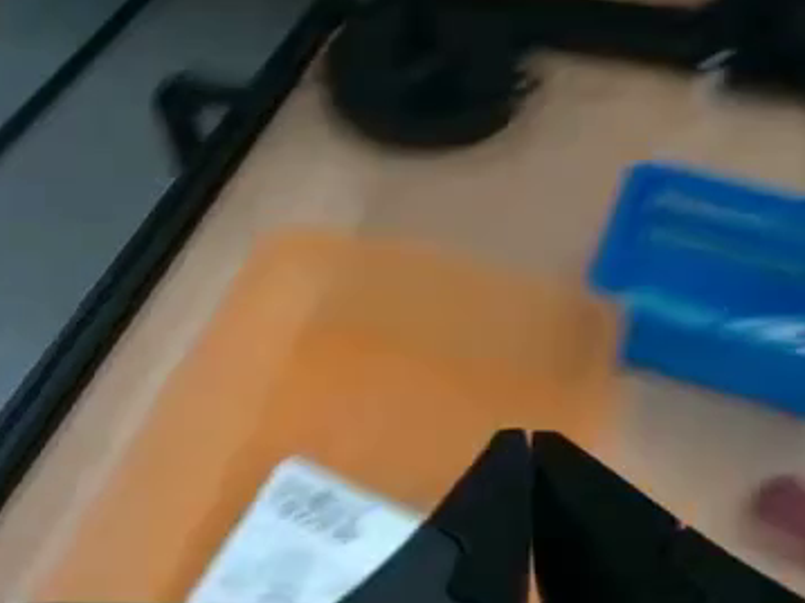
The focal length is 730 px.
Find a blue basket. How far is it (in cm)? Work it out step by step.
Position in the image: (763, 277)
Edge pixels: (745, 394), (785, 193)
Size in pixels = √((785 - 745)² + (394 - 193)²) = 205 px
True size ≈ 11.6 cm
Depth = focal length · true size / size in pixels = 730 · 11.6 / 205 = 41.3 cm
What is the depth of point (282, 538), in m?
0.33
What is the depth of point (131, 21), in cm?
226.7
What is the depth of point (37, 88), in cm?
205.6
